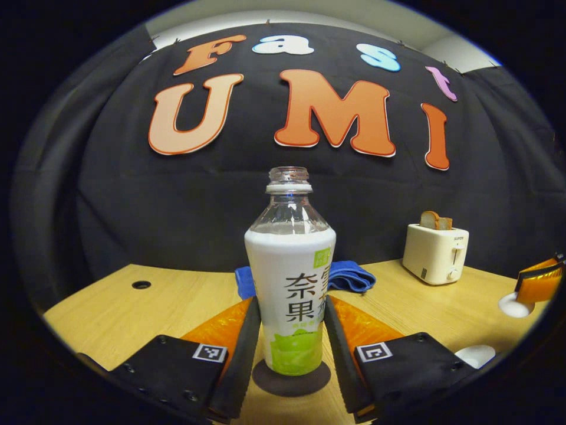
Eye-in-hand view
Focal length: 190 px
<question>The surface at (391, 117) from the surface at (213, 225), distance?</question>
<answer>That's roughly 674 mm.</answer>
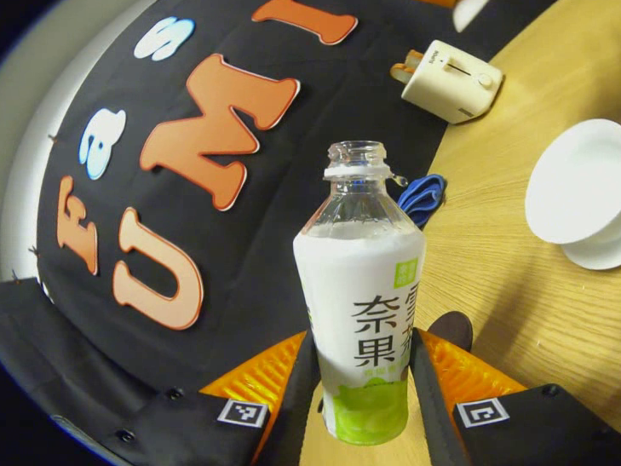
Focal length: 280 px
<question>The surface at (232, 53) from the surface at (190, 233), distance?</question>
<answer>That's roughly 493 mm.</answer>
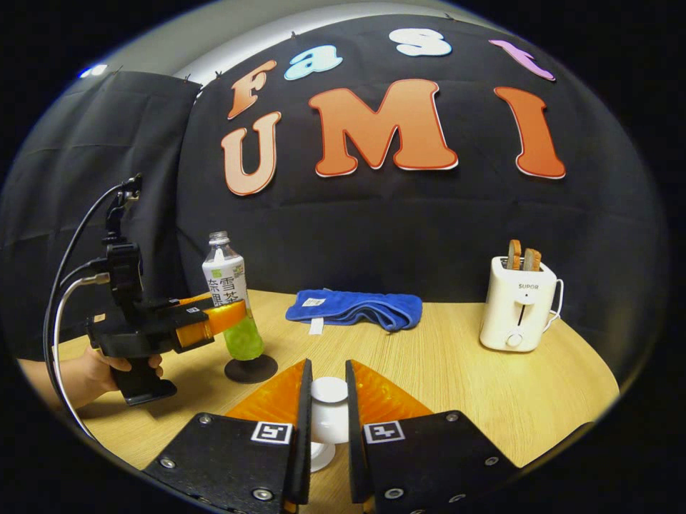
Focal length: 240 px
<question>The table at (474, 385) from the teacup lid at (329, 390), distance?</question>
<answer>That's roughly 243 mm.</answer>
